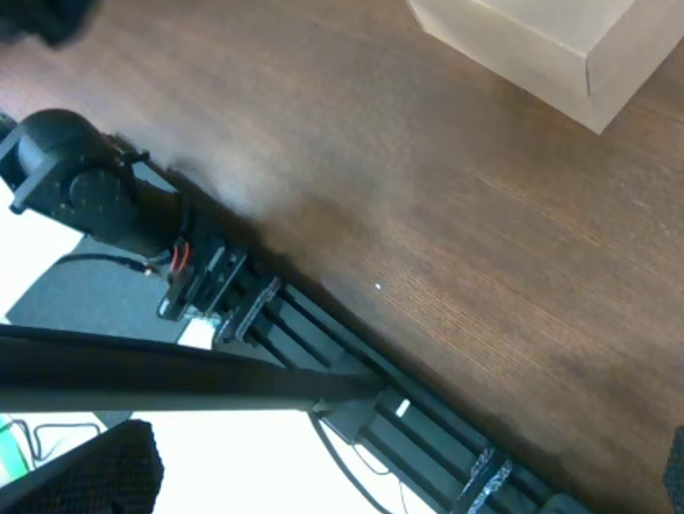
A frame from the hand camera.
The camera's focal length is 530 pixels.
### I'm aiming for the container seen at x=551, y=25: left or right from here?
The answer is right.

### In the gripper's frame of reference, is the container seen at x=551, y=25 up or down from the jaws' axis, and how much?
Move the gripper 6.3 cm up.

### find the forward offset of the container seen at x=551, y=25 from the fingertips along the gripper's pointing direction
Around 26.7 cm to go.

